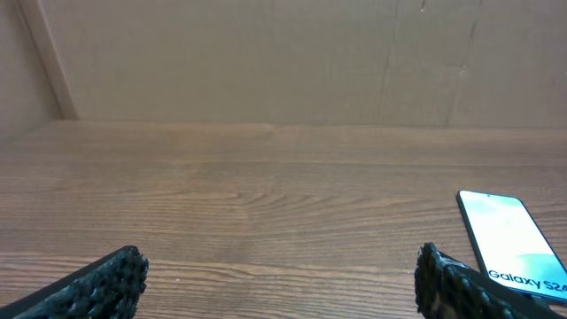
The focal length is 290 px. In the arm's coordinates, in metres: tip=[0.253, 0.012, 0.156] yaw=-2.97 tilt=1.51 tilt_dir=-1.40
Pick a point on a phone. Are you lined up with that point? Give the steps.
Phone: pixel (520, 264)
Where the gripper would land if lowered straight down: below the picture
Offset right in the picture ≈ 0.241 m
Offset up in the picture ≈ 0.132 m
Picture right, in the arm's axes = (cos(yaw), sin(yaw)) = (cos(-2.97), sin(-2.97)) = (-0.985, -0.171)
Picture up, in the arm's axes = (-sin(yaw), cos(yaw)) = (0.171, -0.985)
Move = offset right × picture right + offset up × picture up = 0.241 × (-0.985, -0.171) + 0.132 × (0.171, -0.985) = (-0.215, -0.171) m
New position = tip + move = (0.253, 0.012) + (-0.215, -0.171) = (0.038, -0.159) m
Distance to move = √((-0.215)² + (-0.171)²) = 0.275 m
Lined up (within 0.02 m)? 0.275 ≥ 0.02, so no
